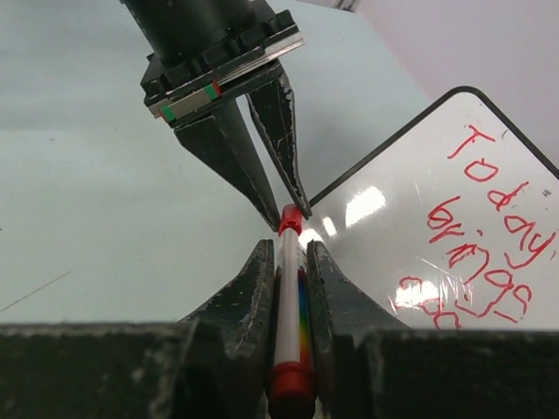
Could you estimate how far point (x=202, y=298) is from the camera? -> 13.1 inches
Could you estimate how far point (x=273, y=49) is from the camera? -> 7.7 inches
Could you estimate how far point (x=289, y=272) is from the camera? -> 4.8 inches
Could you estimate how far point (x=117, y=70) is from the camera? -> 17.1 inches
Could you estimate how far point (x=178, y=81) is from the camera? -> 7.9 inches
